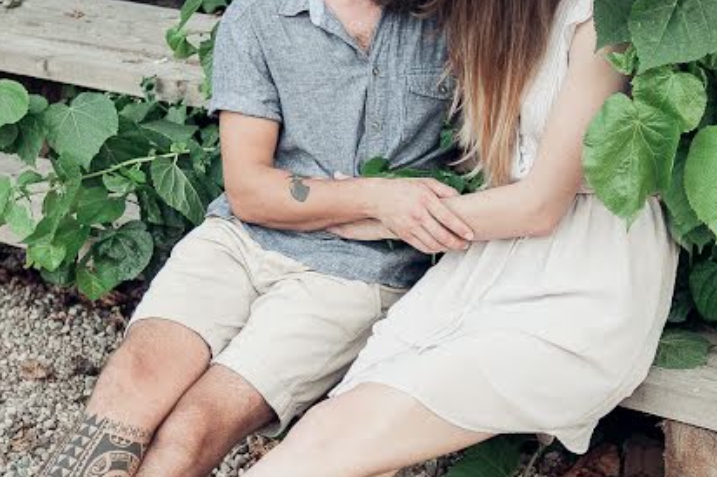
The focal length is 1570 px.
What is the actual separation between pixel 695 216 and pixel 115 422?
1080mm

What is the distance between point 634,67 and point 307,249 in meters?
0.84

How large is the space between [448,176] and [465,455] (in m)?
0.52

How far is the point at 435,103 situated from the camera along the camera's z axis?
3.03 m

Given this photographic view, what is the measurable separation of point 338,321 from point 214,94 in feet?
1.61

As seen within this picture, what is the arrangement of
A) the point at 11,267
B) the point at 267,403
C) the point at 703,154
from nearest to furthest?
the point at 703,154, the point at 267,403, the point at 11,267

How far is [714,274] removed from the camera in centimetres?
277

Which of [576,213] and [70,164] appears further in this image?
[70,164]

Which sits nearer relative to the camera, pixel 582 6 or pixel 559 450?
pixel 582 6

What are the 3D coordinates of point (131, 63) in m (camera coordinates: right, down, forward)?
(-0.56, -0.43, 3.95)

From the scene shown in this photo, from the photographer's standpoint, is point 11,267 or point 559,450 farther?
point 11,267

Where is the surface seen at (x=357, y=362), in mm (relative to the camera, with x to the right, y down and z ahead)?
(-1, 219, 2761)

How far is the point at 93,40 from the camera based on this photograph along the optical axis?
416cm

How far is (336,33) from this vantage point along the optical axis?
3.01m

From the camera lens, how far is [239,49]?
304 centimetres

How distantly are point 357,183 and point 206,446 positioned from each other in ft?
1.85

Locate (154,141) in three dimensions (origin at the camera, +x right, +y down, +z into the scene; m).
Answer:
(-0.44, -0.21, 3.44)

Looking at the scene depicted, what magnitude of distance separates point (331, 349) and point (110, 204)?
69cm

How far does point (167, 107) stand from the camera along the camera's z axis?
368cm

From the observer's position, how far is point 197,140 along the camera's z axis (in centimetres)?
358

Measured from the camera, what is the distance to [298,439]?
2.59m

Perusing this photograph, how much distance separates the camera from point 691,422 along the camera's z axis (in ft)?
8.95

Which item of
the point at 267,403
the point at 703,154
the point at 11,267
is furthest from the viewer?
the point at 11,267
